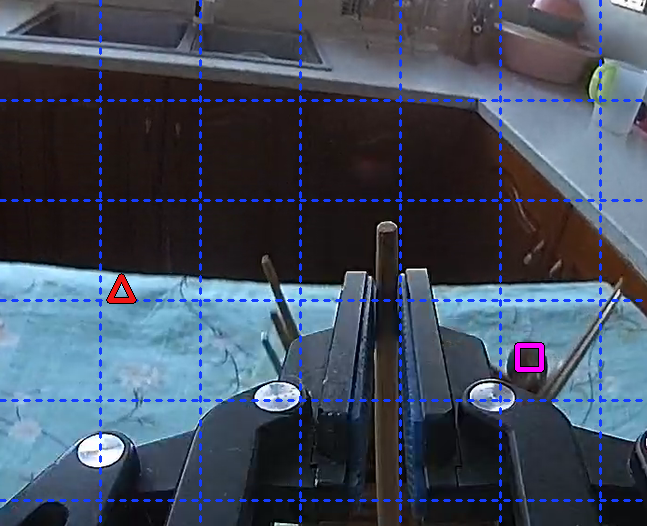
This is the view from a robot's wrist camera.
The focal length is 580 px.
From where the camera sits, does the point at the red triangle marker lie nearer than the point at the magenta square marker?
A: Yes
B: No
B
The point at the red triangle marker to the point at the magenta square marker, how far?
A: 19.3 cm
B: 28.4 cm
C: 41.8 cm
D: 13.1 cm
C
